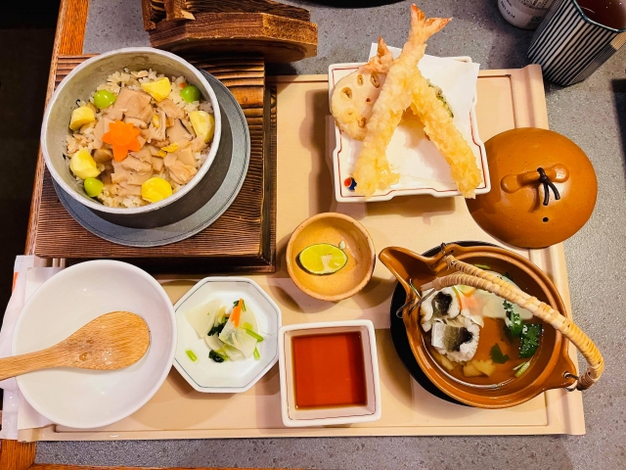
Q1. I'm checking: the square white dish at x=413, y=138 further than 41 in from the camera?
A1. no

Q2. What's the z-distance of the wooden tray at x=372, y=301 from the camera, in inches?
A2. about 19.6 in

Q3. How far into the scene is the point at x=250, y=297, counting from the camera, in inches?
A3. about 19.2 in

